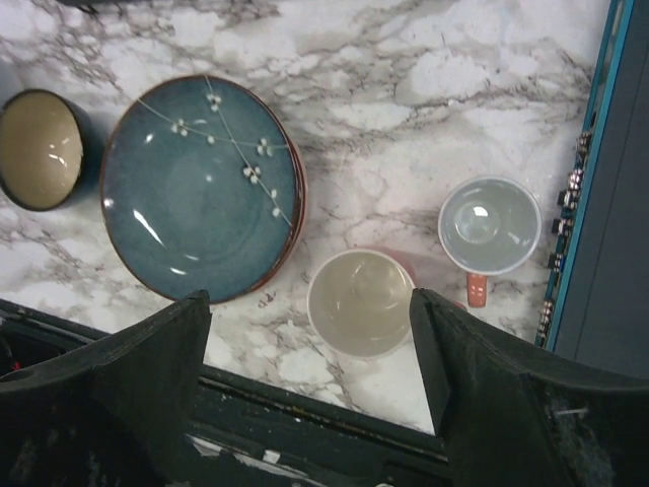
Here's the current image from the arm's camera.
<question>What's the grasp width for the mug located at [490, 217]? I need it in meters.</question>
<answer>0.067 m</answer>
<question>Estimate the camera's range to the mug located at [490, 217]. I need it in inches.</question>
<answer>13.7 in</answer>
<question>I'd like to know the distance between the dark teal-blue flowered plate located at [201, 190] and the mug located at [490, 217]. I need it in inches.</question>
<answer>10.6 in</answer>
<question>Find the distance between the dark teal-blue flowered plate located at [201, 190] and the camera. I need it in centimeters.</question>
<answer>38.6 cm</answer>
